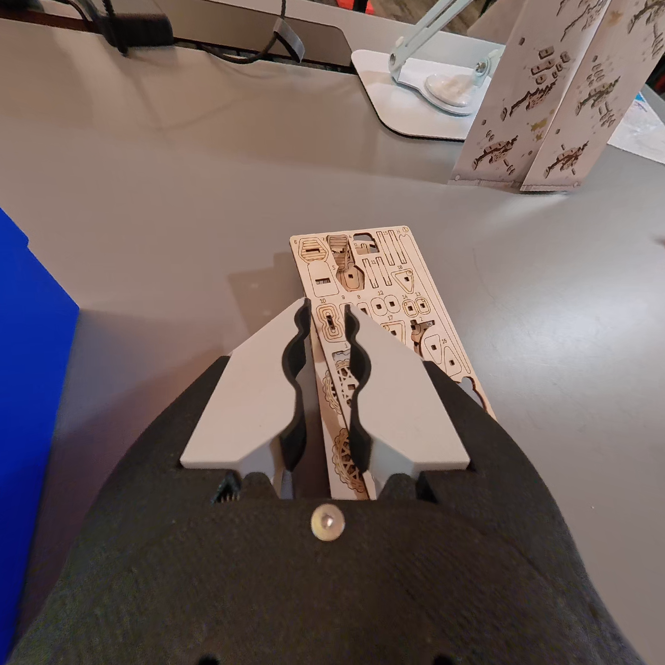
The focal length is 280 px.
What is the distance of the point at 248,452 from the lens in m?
0.065

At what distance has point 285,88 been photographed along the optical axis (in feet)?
0.959

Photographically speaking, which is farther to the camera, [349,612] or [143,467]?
[143,467]

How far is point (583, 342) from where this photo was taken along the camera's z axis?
23.4cm

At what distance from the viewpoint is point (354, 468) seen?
0.468 ft

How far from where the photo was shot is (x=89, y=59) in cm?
24.4

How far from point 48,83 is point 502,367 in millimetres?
416

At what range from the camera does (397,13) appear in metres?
2.326

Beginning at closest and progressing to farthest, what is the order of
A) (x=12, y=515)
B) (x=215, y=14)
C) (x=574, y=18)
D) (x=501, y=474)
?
(x=501, y=474)
(x=12, y=515)
(x=574, y=18)
(x=215, y=14)

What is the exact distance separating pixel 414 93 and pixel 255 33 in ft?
0.650

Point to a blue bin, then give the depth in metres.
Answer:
[28, 360], 0.114 metres

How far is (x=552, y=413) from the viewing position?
19.8cm

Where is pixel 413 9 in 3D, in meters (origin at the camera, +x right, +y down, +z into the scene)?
(0.712, -2.830, 2.445)

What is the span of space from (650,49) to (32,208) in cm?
50.2

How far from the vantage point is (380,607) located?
4.1cm

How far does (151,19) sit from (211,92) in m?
0.081

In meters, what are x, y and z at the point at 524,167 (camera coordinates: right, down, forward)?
(0.201, -0.173, 0.292)

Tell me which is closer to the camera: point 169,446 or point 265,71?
point 169,446
